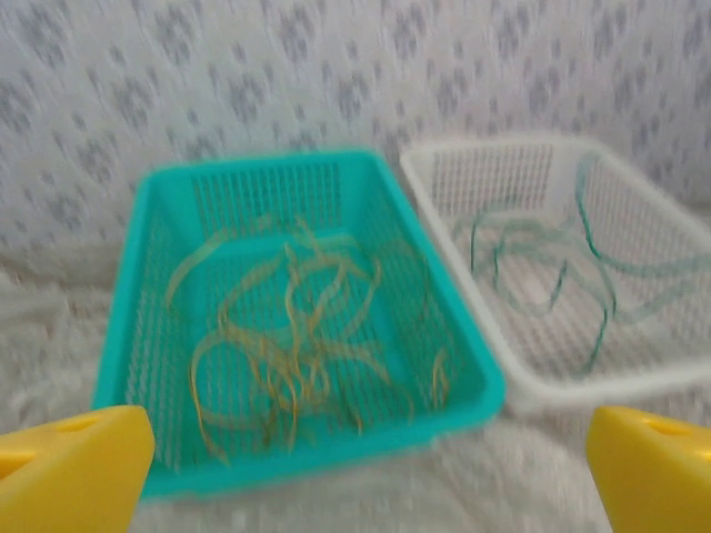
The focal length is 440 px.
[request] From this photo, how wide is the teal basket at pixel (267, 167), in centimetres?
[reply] 26.3 cm
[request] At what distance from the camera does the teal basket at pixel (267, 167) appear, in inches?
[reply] 19.3 in
